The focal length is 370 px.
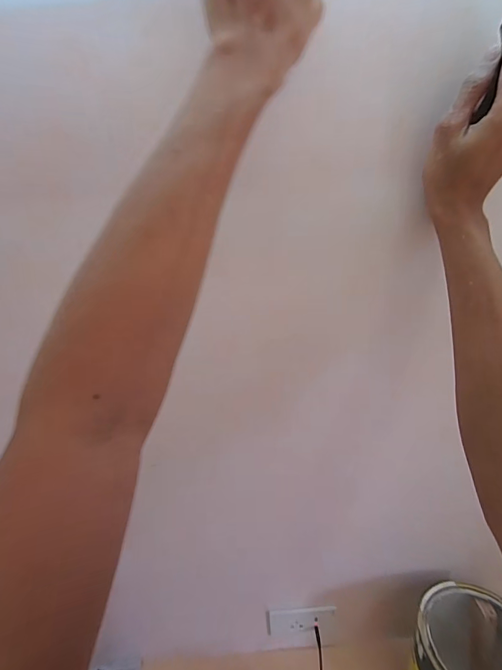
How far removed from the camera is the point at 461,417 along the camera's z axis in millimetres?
304

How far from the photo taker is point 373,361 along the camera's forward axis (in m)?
0.717

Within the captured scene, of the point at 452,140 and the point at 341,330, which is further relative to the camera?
the point at 341,330

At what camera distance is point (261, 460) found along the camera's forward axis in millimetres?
779

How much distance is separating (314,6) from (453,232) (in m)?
0.208

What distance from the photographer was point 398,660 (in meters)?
0.639

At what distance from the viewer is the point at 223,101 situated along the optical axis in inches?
8.59

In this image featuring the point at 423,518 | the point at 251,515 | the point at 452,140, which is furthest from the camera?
the point at 251,515

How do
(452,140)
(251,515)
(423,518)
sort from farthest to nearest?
(251,515)
(423,518)
(452,140)

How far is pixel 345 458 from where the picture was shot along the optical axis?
0.753m

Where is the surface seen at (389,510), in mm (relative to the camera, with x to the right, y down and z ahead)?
(269, 341, 711)

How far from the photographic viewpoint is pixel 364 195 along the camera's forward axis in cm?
61.7

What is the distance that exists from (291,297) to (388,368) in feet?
0.770

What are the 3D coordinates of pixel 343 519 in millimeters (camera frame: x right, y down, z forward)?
(184, 368, 729)

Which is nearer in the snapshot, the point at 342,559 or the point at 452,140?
the point at 452,140

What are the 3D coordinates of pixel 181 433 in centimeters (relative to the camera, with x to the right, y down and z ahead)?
(-14.6, 20.5, 76.6)

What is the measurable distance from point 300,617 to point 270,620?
0.189ft

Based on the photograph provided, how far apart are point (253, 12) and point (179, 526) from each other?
0.800 m

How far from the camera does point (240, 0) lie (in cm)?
23.7

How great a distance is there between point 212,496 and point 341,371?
374mm

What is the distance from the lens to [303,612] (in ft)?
2.232
